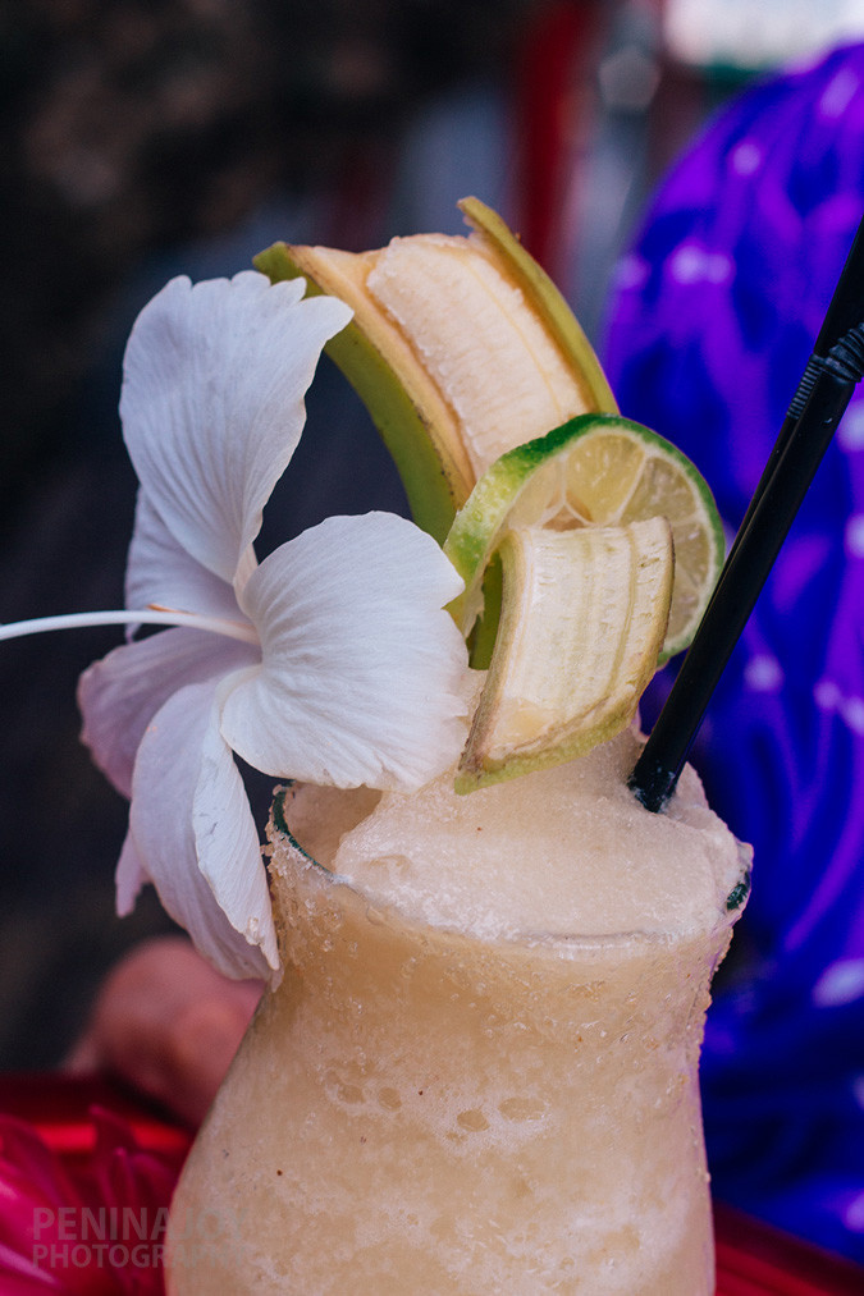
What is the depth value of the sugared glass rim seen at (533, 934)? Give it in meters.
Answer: ~0.280 m
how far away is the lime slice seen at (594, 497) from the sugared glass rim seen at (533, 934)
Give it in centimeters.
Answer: ~7.3 cm
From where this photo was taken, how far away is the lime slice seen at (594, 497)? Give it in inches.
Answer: ~12.1 in
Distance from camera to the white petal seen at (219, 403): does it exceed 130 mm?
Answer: yes
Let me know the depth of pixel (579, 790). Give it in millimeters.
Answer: ~304 mm
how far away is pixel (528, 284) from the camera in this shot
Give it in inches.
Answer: ~12.2 in
